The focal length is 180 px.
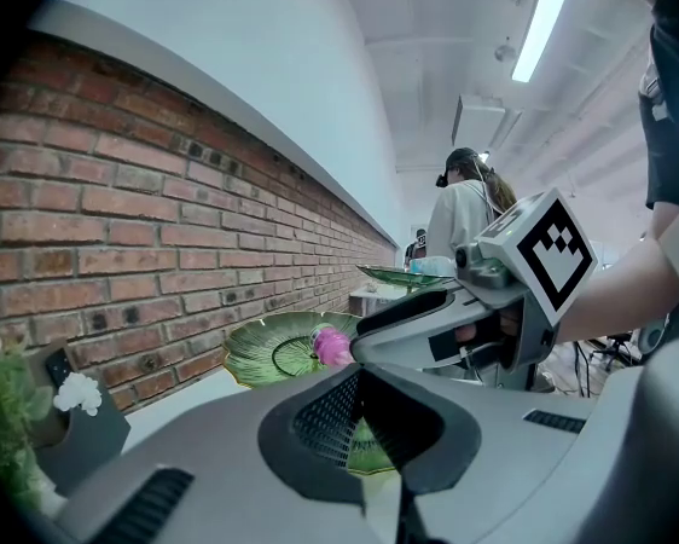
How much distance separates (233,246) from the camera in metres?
0.543

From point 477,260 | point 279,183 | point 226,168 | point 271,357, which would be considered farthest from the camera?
point 279,183

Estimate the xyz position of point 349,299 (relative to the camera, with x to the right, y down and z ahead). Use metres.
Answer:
(0.086, 0.232, 1.538)

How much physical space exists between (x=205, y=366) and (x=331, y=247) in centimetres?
92.3

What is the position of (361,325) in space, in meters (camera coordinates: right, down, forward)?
(0.021, 0.053, 0.172)

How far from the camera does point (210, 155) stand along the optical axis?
0.423 meters

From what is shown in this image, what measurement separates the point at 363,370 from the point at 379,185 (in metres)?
2.016

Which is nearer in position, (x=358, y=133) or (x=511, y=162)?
(x=358, y=133)

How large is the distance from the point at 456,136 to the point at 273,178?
8.398 ft

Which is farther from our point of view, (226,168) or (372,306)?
(372,306)

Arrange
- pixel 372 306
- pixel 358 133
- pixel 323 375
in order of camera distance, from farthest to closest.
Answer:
pixel 372 306 → pixel 358 133 → pixel 323 375

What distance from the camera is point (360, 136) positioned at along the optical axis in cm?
116.7

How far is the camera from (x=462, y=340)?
0.097m

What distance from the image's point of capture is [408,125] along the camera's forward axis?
7.124 ft

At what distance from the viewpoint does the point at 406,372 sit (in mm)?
85

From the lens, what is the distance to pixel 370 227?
204.3 centimetres

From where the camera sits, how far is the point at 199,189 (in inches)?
16.43

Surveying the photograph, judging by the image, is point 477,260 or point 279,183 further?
point 279,183

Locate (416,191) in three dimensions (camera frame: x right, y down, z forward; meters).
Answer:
(1.689, -1.826, 3.692)

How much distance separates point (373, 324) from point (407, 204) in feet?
14.378

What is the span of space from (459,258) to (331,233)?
106.7cm

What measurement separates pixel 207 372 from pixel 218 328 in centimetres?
13.8

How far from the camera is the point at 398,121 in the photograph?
214.0cm
